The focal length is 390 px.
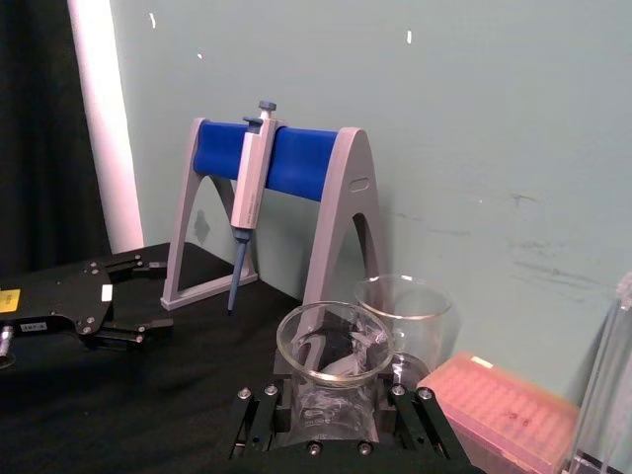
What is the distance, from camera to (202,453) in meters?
0.34

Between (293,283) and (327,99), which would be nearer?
(327,99)

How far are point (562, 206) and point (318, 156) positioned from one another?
21.8 cm

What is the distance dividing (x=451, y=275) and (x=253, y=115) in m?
0.38

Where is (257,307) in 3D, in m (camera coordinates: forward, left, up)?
(0.587, 0.085, -0.106)

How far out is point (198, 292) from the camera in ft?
1.99

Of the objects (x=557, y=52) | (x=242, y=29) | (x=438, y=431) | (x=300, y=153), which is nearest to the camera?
(x=438, y=431)

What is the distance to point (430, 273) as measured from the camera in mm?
429

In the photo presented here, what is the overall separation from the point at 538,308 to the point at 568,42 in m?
0.22

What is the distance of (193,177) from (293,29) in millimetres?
239

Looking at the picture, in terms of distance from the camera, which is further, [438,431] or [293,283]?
[293,283]

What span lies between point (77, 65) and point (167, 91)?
0.28 metres

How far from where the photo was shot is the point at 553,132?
1.028ft

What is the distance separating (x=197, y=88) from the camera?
70.7 cm

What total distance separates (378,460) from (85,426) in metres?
0.38

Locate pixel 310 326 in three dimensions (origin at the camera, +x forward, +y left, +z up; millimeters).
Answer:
(164, 1, -38)

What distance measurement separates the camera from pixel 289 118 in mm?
541

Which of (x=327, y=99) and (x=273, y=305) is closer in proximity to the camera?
(x=327, y=99)

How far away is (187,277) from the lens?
2.257 feet

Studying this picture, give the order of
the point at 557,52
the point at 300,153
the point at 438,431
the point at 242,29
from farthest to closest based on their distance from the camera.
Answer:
1. the point at 242,29
2. the point at 300,153
3. the point at 557,52
4. the point at 438,431

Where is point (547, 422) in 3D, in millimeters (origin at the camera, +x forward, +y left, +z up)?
(314, -191, -151)

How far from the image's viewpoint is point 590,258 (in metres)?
0.31

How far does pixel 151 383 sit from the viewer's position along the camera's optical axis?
0.42m
